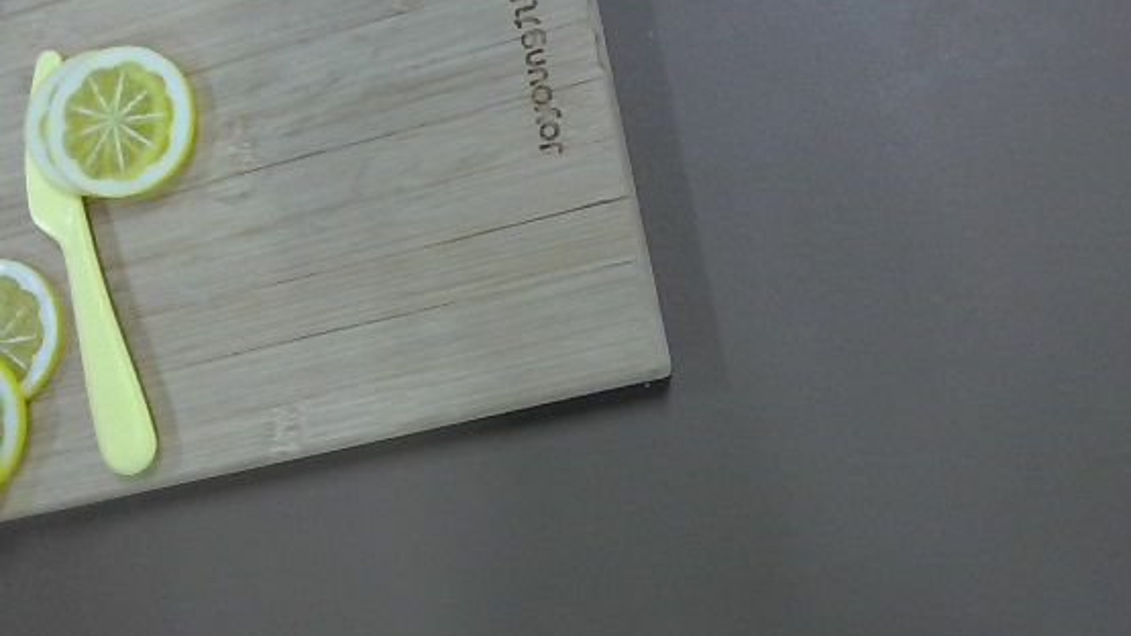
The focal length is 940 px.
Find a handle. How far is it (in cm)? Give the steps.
Position in the image: (119, 410)
Edges: (66, 236), (138, 474)
Span in pixels = √((138 − 66)² + (474 − 236)²) = 249 px
Real span ≈ 9.8 cm
Depth = focal length × real span / span in pixels = 940 × 9.8 / 249 = 37.0 cm
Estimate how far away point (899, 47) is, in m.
0.34
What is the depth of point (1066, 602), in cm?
31.4
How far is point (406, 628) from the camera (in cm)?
35.4
